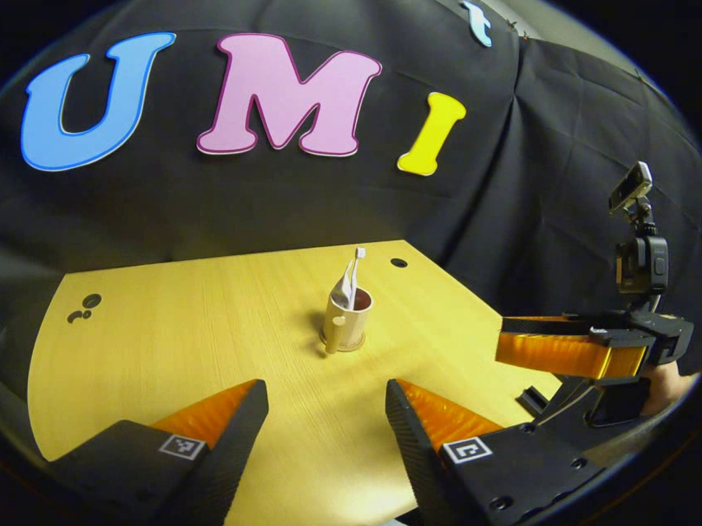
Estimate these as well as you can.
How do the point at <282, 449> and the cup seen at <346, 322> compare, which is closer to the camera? point at <282, 449>
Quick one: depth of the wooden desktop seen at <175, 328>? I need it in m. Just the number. 0.393
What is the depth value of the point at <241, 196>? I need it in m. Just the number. 0.510
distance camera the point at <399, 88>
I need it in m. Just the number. 0.462
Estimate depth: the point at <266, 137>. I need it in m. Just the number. 0.436
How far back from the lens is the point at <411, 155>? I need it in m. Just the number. 0.630
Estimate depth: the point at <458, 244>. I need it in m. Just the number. 0.948
